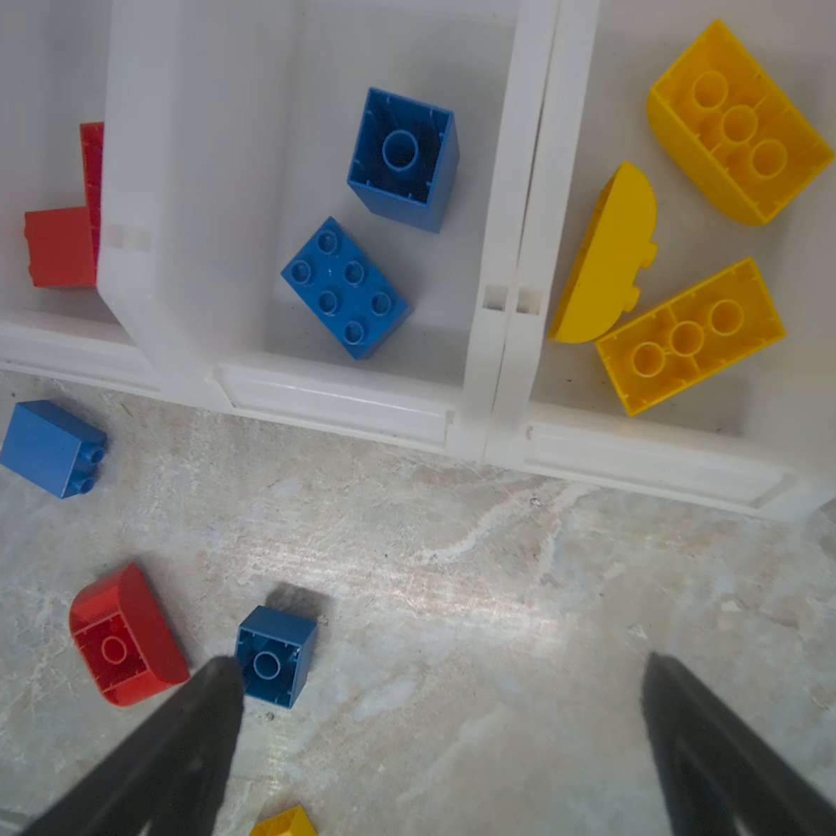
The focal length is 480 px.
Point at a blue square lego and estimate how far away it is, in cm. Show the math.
Location: (348, 293)
Endpoints: (305, 244), (386, 337)
Size in pixels = √((386 - 305)² + (337 - 244)²) = 123 px
Real size ≈ 5.0 cm
Distance from the camera = focal length · real size / size in pixels = 480 · 5.0 / 123 = 19.5 cm
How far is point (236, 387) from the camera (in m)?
0.190
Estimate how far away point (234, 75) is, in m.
0.172
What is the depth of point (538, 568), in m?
0.227
